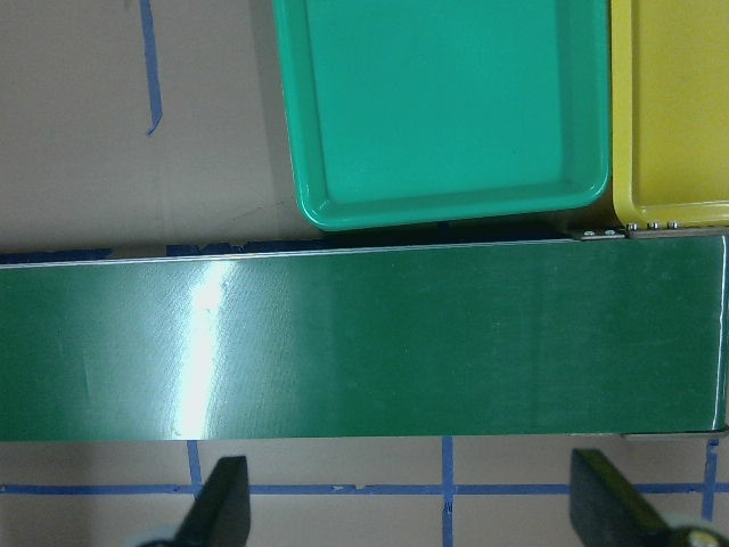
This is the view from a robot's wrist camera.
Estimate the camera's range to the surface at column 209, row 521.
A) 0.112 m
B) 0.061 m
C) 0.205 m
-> A) 0.112 m
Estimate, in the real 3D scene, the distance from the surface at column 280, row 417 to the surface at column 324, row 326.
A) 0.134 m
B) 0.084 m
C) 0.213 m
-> B) 0.084 m
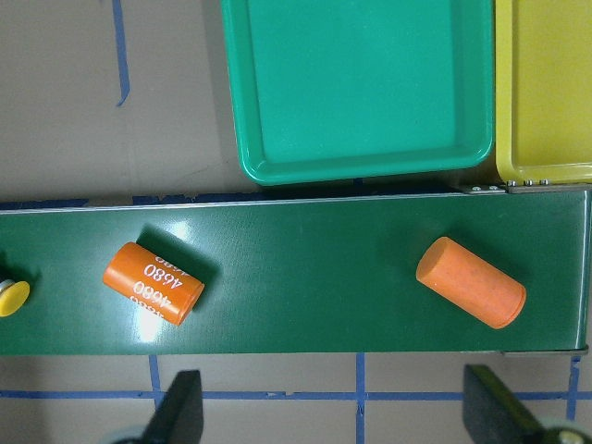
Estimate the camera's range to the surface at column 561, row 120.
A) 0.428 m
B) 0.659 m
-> A) 0.428 m
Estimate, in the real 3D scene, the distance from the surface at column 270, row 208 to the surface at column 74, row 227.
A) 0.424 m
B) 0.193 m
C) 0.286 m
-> B) 0.193 m
